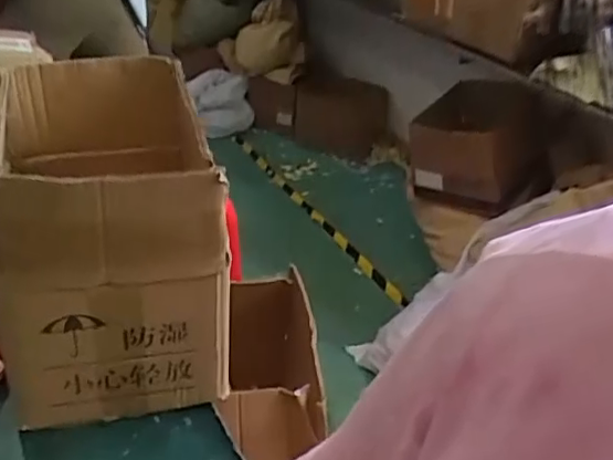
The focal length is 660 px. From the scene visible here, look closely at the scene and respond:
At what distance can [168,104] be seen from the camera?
807mm

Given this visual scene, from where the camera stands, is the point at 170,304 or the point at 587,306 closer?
the point at 587,306

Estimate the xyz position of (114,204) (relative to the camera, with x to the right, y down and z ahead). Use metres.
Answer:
(-0.160, -0.022, 0.536)

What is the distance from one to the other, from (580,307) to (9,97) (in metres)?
0.724

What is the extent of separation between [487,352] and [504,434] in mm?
27

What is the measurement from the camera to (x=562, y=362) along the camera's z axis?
22.0cm

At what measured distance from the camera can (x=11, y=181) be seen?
510mm

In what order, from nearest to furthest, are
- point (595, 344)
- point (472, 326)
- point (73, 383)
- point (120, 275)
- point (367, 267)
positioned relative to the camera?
point (595, 344) → point (472, 326) → point (120, 275) → point (73, 383) → point (367, 267)

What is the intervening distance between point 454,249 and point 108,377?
1.611m

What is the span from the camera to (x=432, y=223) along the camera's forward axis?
219.0 centimetres

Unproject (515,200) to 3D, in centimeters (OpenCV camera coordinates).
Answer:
(59.3, -8.4, 199.5)

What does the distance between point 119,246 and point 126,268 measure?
2.7cm

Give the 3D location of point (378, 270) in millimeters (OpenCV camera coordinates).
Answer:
(252, 145, 2425)

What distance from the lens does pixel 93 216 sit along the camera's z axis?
0.538 m

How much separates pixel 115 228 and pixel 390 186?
2.393 metres

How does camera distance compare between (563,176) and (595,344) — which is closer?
(595,344)

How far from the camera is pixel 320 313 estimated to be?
1.942 metres

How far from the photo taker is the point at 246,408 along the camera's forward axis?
1044 millimetres

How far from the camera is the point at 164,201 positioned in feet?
1.824

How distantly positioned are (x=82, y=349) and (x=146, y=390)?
0.285 ft

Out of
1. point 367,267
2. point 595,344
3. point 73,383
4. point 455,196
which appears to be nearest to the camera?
point 595,344

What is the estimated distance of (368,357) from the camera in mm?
1839

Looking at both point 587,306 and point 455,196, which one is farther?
point 455,196
